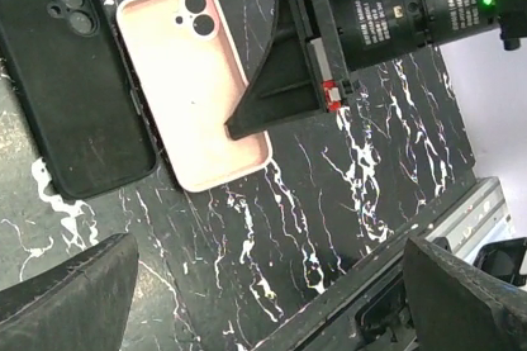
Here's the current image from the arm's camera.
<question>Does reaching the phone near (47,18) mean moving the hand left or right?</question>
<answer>Left, I think.</answer>
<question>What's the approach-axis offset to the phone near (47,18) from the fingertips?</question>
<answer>8.5 in from the fingertips.</answer>
